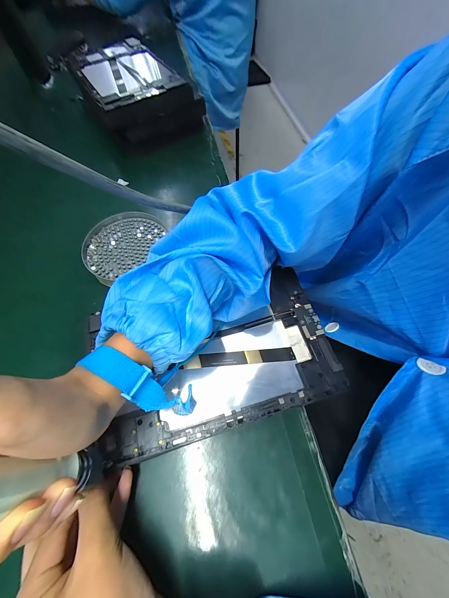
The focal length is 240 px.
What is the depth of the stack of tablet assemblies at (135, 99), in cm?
44.8
